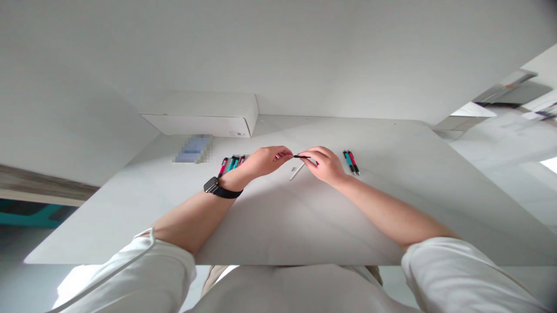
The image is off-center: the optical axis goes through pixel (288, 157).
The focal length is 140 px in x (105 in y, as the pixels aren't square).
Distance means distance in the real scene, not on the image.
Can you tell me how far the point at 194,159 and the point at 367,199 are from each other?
0.534m

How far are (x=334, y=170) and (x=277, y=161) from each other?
0.140 meters

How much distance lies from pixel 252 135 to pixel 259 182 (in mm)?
278

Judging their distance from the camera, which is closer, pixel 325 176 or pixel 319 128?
pixel 325 176

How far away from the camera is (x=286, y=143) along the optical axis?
0.544m

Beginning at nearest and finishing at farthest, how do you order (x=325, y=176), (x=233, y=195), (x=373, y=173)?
(x=233, y=195) < (x=325, y=176) < (x=373, y=173)

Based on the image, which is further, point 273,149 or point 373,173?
point 373,173

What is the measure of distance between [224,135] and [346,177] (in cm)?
47.2

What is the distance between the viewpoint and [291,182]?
1.356 ft

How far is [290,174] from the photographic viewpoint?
0.435 meters

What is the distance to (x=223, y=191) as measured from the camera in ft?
0.900

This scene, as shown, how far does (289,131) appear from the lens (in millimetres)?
593

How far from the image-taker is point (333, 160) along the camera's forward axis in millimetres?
317

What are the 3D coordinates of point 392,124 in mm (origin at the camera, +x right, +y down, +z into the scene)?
(504, -213, 655)

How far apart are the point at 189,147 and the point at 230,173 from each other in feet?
1.029

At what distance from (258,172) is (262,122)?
41.4 centimetres

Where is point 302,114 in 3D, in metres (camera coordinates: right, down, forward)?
(0.063, -0.263, 0.634)

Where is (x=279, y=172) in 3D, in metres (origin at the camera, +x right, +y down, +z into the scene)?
(-0.031, 0.068, 0.443)

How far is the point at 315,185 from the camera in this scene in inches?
15.77

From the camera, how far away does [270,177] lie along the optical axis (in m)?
0.433

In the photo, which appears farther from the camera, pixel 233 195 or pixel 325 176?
pixel 325 176

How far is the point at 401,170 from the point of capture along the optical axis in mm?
453

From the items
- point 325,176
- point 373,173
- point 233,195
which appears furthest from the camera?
point 373,173
